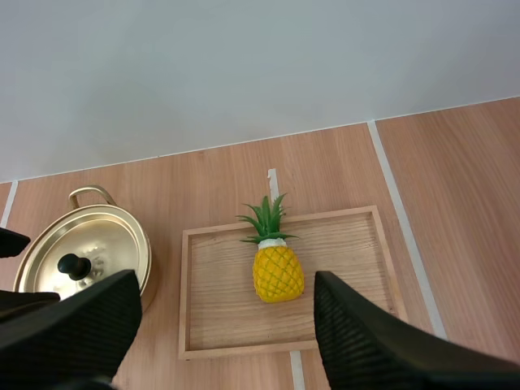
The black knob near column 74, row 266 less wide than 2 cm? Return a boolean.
False
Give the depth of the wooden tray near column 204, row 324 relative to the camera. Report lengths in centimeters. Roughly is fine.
Around 39 cm.
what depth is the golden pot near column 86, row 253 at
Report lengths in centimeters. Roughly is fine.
Around 38 cm.
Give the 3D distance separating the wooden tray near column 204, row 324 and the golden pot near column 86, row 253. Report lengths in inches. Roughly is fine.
Around 7 in.
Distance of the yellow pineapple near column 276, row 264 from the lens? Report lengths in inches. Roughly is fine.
Around 14 in.
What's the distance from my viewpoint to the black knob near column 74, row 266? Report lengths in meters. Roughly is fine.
Around 0.35 m.
